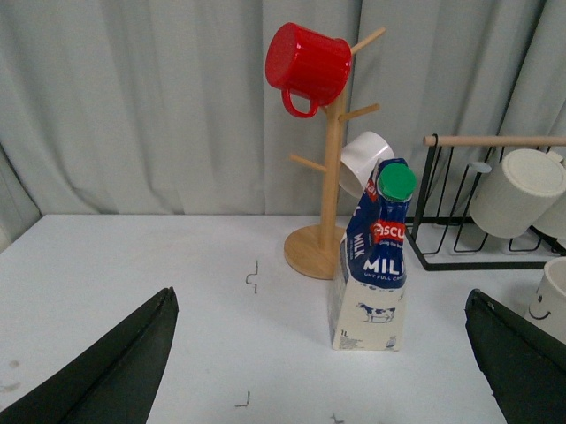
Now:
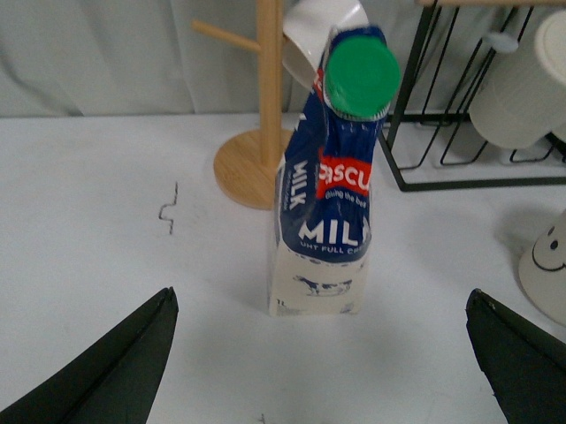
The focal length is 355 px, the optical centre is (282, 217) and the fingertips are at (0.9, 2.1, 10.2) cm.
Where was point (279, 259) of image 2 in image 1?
[346, 291]
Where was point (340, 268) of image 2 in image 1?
[388, 293]
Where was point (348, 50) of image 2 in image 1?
[390, 169]
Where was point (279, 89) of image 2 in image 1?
[336, 196]
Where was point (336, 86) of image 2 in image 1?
[385, 184]
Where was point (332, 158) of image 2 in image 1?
[383, 222]
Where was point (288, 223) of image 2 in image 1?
[355, 265]
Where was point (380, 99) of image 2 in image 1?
[407, 191]
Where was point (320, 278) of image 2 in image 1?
[375, 303]
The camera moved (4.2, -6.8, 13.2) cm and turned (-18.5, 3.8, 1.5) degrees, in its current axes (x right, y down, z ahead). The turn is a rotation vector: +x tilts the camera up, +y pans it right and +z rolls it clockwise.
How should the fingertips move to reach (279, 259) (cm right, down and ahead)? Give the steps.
Same point in image 1: (346, 291)
Lens distortion: small
Without the rotation = (346, 291) rotated by (18.5, -3.8, -1.5) degrees = (321, 174)
Disparity in y = 174 - 259 = -85 px
Pixels from centre = 174 - 217 = -43 px
Depth = (focal length * move down - pixels from centre * move ahead) / disparity = (355 * (-6.8) - (-43) * 13.2) / (-85) = (-2414 - (-567.6)) / (-85) = -1846.4 / (-85) = 21.7 cm
Right of the camera = (x - centre x) * depth / focal length = (279 - 282) * 21.7 / 355 = -0.2 cm
Down from the camera = (y - centre y) * depth / focal length = (259 - 217) * 21.7 / 355 = 2.6 cm
Offset = (right, down, depth) - fingertips = (-0.2, 2.6, 21.7) - (0.9, 2.1, 10.2) = (-1.1, 0.5, 11.5) cm
Between the fingers? no
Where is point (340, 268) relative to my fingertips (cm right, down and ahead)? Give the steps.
Same point in image 1: (388, 293)
Lens distortion: small
Without the rotation = (388, 293) rotated by (18.5, -3.8, -1.5) degrees = (362, 174)
Disparity in y = 174 - 268 = -94 px
Pixels from centre = 174 - 217 = -43 px
Depth = (focal length * move down - pixels from centre * move ahead) / disparity = (355 * (-6.8) - (-43) * 13.2) / (-94) = (-2414 - (-567.6)) / (-94) = -1846.4 / (-94) = 19.6 cm
Right of the camera = (x - centre x) * depth / focal length = (340 - 282) * 19.6 / 355 = 3.2 cm
Down from the camera = (y - centre y) * depth / focal length = (268 - 217) * 19.6 / 355 = 2.8 cm
Offset = (right, down, depth) - fingertips = (3.2, 2.8, 19.6) - (0.9, 2.1, 10.2) = (2.3, 0.7, 9.4) cm
Between the fingers? no
